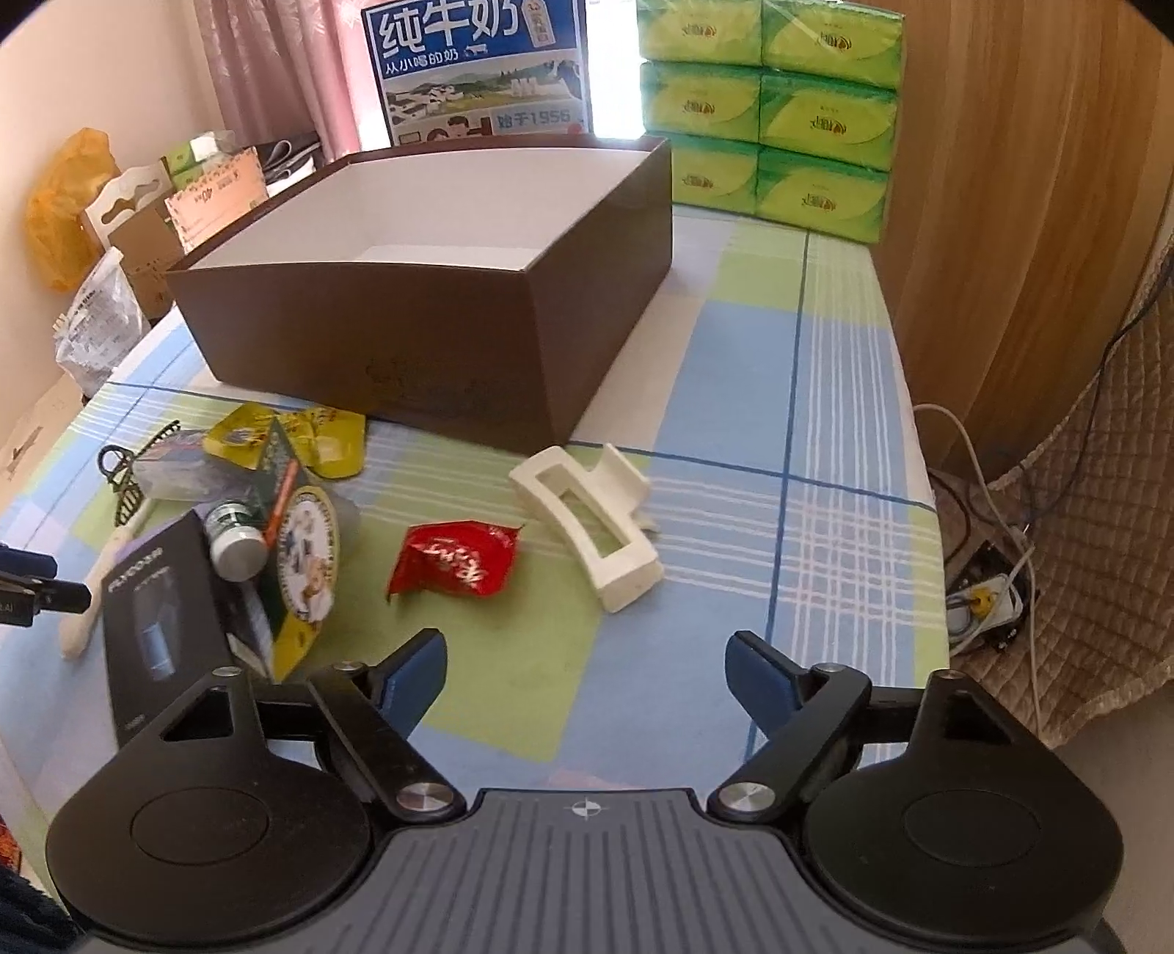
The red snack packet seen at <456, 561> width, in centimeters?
Approximately 3.4 centimeters
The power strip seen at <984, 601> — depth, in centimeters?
Approximately 47.2 centimeters
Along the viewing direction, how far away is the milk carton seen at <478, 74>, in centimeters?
Approximately 42.5 centimeters
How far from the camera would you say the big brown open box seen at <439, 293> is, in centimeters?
Approximately 24.1 centimeters
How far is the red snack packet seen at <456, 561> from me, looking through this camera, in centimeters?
Approximately 23.8 centimeters
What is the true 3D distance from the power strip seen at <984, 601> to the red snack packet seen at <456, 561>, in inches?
Approximately 21.5 inches
